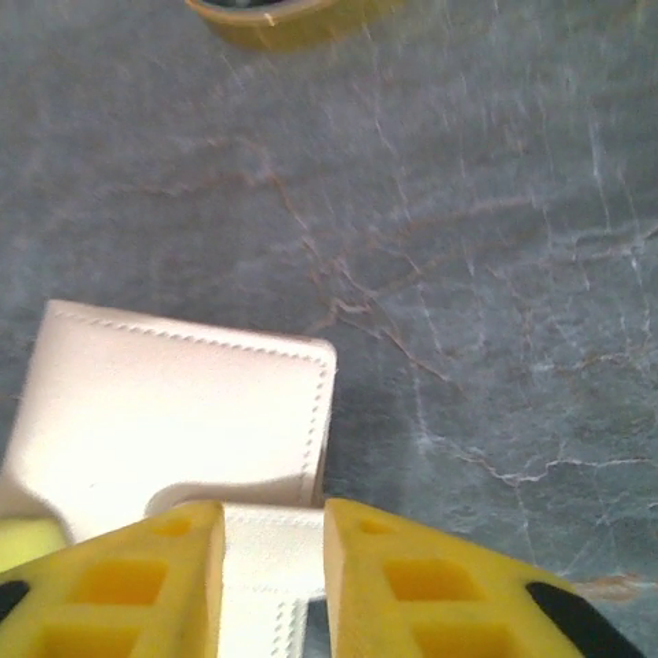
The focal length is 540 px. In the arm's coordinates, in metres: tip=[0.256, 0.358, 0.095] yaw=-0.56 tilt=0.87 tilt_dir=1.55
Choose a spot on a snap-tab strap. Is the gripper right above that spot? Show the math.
Snap-tab strap: at (269, 555)
Going straight down, the gripper lands at: (414, 503)
Error right in the picture ≈ -0.020 m
Error up in the picture ≈ -0.010 m
Picture right, in the arm's axes = (cos(yaw), sin(yaw)) = (cos(-0.56), sin(-0.56)) = (0.847, -0.531)
Picture up, in the arm's axes = (-sin(yaw), cos(yaw)) = (0.531, 0.847)
Move = error right × picture right + error up × picture up = -0.020 × (0.847, -0.531) + (-0.010) × (0.531, 0.847) = (-0.022, 0.002) m
Target = tip + move = (0.256, 0.358) + (-0.022, 0.002) = (0.234, 0.360) m
Length of the move = √((-0.022)² + 0.002²) = 0.022 m
Lined up (within 0.02 m)? 0.022 ≥ 0.02, so no
